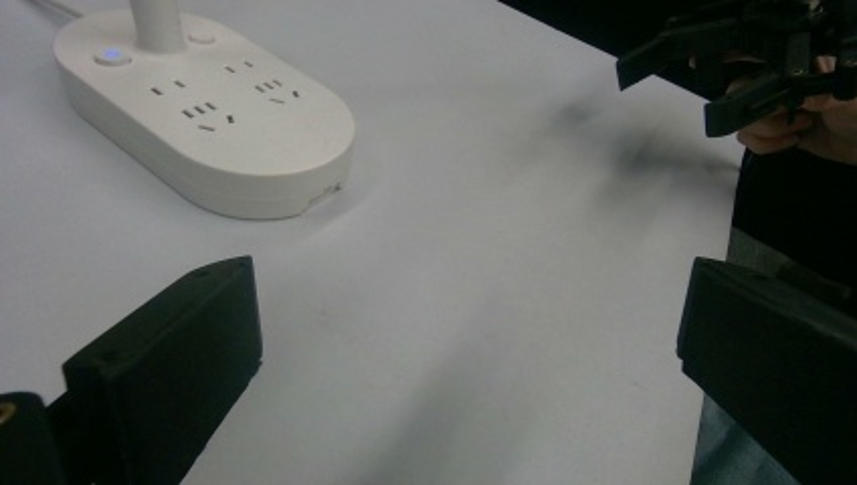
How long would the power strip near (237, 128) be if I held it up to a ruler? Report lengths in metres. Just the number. 0.173
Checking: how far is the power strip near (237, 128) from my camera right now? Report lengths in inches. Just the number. 8.5
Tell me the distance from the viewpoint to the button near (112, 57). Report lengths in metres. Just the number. 0.226
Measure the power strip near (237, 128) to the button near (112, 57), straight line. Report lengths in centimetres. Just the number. 8.0
